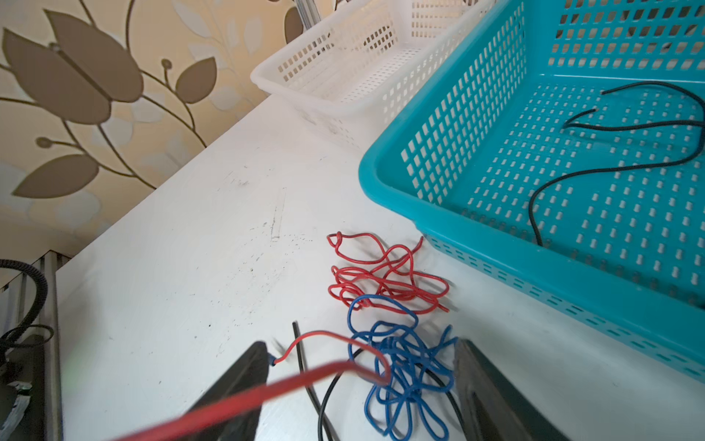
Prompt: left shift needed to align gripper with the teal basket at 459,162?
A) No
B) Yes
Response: A

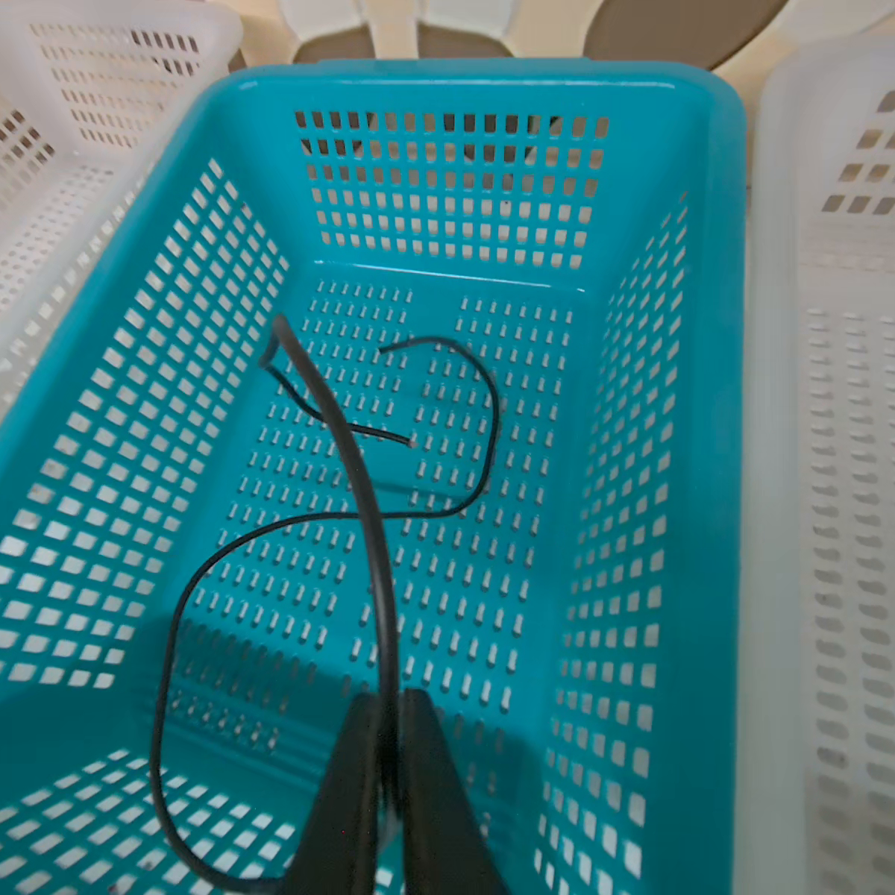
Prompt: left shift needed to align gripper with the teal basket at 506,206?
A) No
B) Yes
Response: A

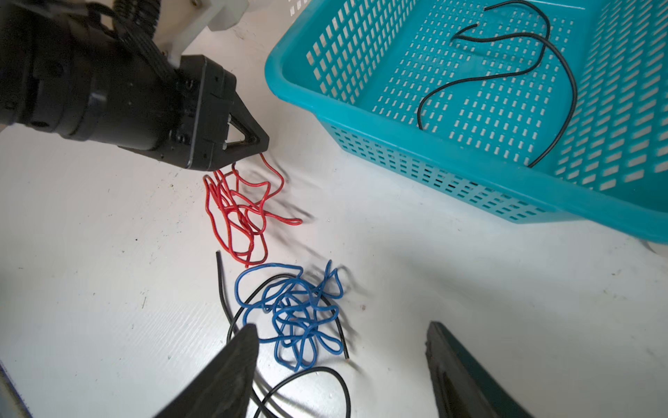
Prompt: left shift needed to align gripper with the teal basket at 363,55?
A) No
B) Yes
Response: A

